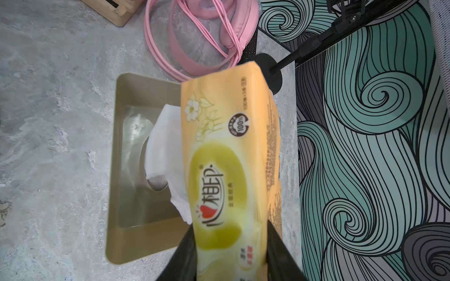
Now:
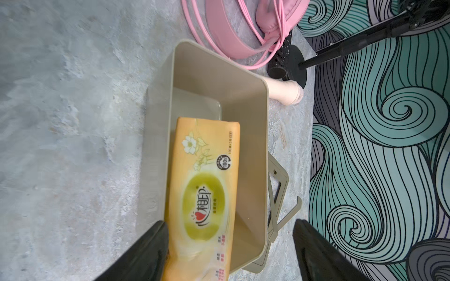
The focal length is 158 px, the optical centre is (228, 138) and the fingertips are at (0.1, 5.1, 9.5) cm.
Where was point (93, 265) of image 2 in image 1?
[82, 248]
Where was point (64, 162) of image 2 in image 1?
[58, 171]
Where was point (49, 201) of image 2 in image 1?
[48, 200]
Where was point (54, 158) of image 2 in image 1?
[51, 169]
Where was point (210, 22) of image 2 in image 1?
[173, 51]
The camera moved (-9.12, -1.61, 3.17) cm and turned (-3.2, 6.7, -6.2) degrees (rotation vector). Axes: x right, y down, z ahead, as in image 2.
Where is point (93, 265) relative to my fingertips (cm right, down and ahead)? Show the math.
In image 1: (82, 248)
Lens distortion: small
Without the rotation = (82, 248) rotated by (3.2, -6.7, 6.2) degrees = (38, 230)
Parallax in x = 38 - 93 = -55 px
Pixels from centre = 38 - 228 = -190 px
Depth = (focal length * move right - pixels from centre * move ahead) / parallax = (158 * (-9.12) - (-190) * 3.17) / (-55) = (-1440.96 - (-602.3)) / (-55) = -838.66 / (-55) = 15.2 cm
Right of the camera: about -13.1 cm
Down from the camera: about 11.4 cm
From the fingertips = (right, down, depth) - fingertips = (-13.1, 11.4, 15.2) - (0.1, 5.1, 9.5) = (-13.2, 6.3, 5.7) cm
Would closing now pinch that exact spot? no
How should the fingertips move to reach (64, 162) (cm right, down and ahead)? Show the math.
In image 1: (58, 171)
Lens distortion: small
Without the rotation = (58, 171) rotated by (3.2, -6.7, 6.2) degrees = (11, 144)
Parallax in x = 11 - 64 = -53 px
Pixels from centre = 11 - 228 = -217 px
Depth = (focal length * move right - pixels from centre * move ahead) / parallax = (158 * (-9.12) - (-217) * 3.17) / (-53) = (-1440.96 - (-687.89)) / (-53) = -753.07 / (-53) = 14.2 cm
Right of the camera: about -14.8 cm
Down from the camera: about 2.0 cm
From the fingertips = (right, down, depth) - fingertips = (-14.8, 2.0, 14.2) - (0.1, 5.1, 9.5) = (-14.9, -3.1, 4.7) cm
Would closing now pinch that exact spot? no
